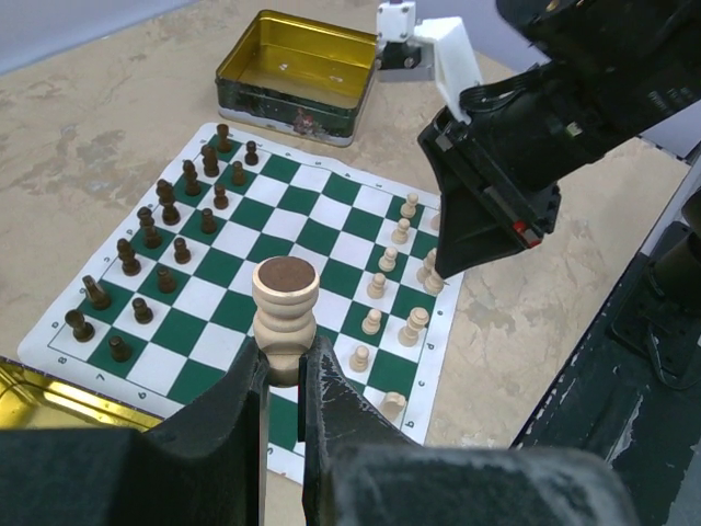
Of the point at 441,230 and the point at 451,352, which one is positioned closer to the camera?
the point at 441,230

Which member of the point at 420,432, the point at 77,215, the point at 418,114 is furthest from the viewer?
the point at 418,114

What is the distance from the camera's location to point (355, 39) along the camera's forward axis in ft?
2.052

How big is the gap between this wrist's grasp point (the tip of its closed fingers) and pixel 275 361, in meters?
0.027

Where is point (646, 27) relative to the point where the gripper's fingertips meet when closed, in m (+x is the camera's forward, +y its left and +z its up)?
(0.054, -0.139, 0.123)

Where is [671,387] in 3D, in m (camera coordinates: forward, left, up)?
(0.427, -0.281, -0.109)

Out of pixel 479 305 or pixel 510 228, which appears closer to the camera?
pixel 510 228

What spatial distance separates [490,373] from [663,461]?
5.75 inches

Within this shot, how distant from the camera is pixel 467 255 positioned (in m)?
0.350

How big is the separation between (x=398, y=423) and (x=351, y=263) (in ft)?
0.521

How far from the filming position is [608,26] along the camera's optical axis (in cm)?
19.7

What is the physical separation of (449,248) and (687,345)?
27.8cm

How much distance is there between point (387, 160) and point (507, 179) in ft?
0.972

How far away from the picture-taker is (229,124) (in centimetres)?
56.2

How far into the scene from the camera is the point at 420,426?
38.3 cm

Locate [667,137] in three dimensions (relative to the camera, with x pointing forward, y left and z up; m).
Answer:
(0.692, -0.448, 0.177)

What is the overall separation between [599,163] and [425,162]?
233mm

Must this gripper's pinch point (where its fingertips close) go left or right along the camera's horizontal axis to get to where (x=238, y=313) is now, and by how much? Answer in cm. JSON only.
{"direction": "left", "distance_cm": 8.3}

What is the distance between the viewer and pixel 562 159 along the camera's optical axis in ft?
0.888

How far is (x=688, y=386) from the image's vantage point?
1.402 ft

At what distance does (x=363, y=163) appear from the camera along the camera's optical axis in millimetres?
553

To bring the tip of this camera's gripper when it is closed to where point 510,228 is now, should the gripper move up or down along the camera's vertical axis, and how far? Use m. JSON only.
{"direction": "up", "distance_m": 0.048}

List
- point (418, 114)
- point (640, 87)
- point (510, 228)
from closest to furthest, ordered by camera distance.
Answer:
1. point (640, 87)
2. point (510, 228)
3. point (418, 114)

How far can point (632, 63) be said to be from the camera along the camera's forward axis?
21.4cm

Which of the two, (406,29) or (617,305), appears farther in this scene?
(617,305)

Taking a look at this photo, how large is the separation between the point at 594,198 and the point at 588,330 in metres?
0.190

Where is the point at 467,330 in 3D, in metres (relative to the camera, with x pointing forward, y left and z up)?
(0.444, -0.107, -0.063)
